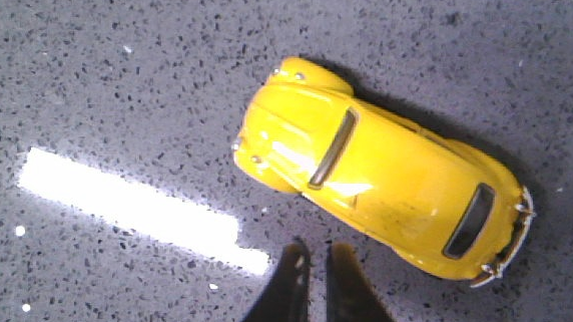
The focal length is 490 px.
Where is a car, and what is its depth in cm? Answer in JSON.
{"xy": [434, 198], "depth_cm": 15.6}
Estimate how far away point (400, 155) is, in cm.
15.7
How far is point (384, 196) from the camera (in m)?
0.157
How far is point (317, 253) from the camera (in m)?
0.195
